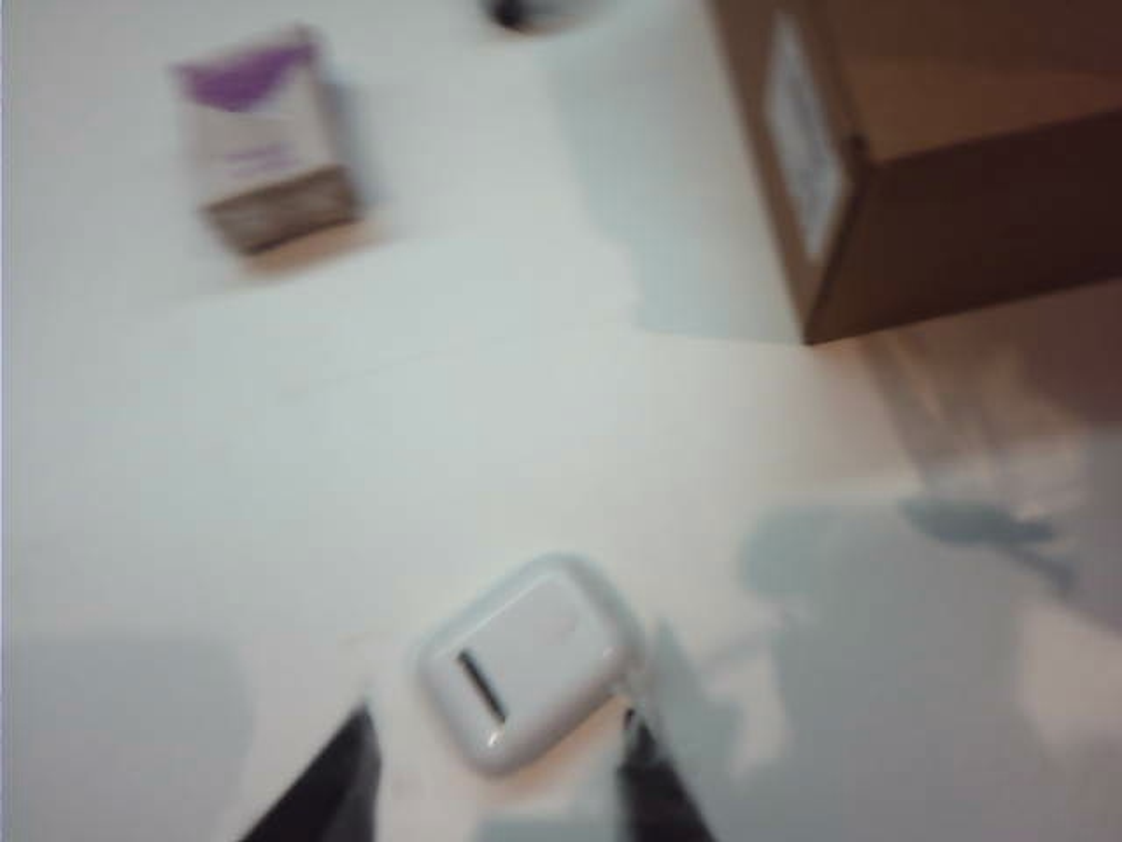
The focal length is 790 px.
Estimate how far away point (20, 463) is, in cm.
29.9
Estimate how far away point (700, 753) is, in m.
0.226
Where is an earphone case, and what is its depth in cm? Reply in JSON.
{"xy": [525, 662], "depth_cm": 22.2}
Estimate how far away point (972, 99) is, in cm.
18.8
